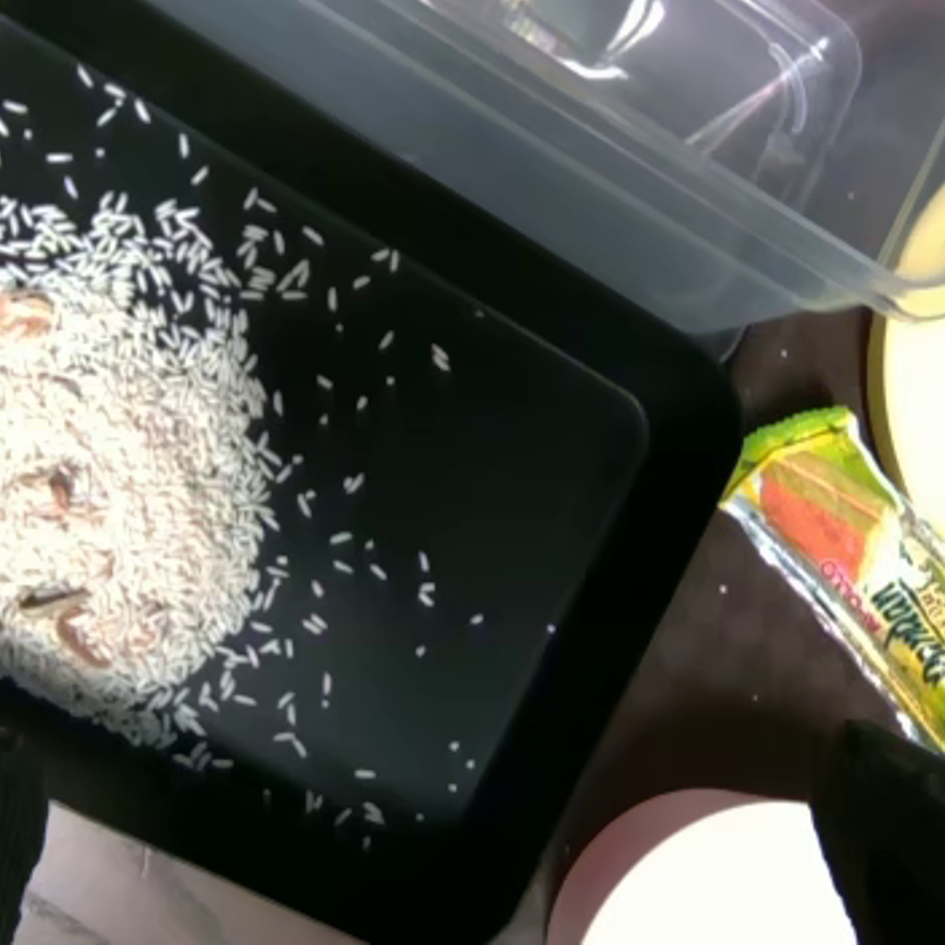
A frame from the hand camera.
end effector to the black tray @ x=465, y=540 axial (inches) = 6.5
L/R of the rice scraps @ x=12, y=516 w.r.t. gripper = left
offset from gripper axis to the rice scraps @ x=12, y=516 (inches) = left 4.5 and down 2.0
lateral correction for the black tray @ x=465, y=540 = right
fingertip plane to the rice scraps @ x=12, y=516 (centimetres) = 14.4
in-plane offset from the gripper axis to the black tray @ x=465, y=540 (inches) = right 0.6 and down 2.8
